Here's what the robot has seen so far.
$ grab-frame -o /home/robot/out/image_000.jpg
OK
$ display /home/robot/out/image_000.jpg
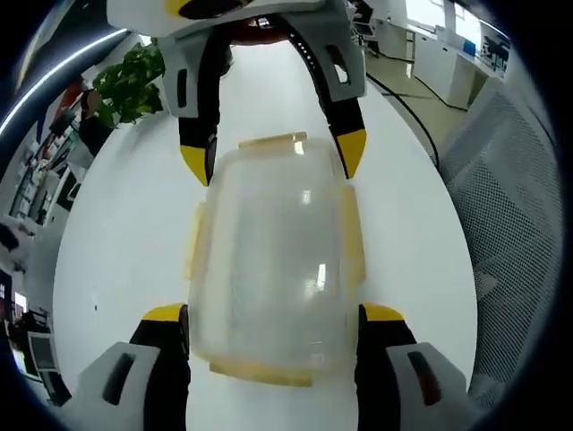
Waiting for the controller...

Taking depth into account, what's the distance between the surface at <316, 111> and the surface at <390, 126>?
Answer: 12.2 cm
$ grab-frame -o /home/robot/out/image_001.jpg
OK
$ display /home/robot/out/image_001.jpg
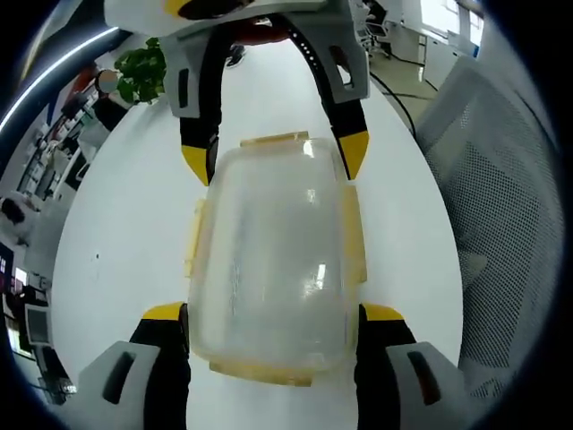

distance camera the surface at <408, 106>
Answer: 133.8 cm
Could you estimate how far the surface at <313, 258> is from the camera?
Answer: 14.1 cm
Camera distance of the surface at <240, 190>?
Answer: 17.4 cm
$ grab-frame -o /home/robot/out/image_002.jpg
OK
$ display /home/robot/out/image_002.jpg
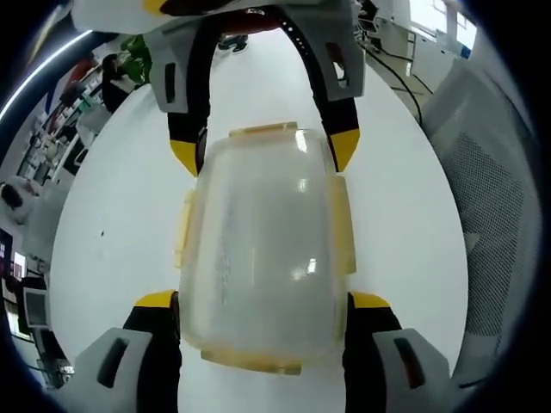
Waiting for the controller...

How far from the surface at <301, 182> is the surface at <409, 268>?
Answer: 14.2 cm
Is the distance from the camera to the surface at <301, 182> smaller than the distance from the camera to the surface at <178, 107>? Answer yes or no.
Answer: no
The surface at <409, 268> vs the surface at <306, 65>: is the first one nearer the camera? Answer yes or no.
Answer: no
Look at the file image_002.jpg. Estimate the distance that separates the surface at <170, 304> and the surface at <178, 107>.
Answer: 11.8 cm
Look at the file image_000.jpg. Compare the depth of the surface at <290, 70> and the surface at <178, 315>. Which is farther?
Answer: the surface at <290, 70>
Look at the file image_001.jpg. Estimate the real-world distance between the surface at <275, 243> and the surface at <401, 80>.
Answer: 271.4 cm
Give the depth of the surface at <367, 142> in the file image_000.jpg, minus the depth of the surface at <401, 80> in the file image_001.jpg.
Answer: -134.8 cm
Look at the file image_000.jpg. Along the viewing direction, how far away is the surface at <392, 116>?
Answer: 23.7 cm
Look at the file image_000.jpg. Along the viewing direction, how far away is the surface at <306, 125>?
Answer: 26.2 cm
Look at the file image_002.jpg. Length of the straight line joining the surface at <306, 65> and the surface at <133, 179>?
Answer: 36.8 cm
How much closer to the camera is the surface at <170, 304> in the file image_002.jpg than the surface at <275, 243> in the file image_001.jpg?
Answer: 7.1 cm
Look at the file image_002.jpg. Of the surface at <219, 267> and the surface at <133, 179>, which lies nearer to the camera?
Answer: the surface at <219, 267>
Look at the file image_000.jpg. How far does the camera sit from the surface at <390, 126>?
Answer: 22.9 cm
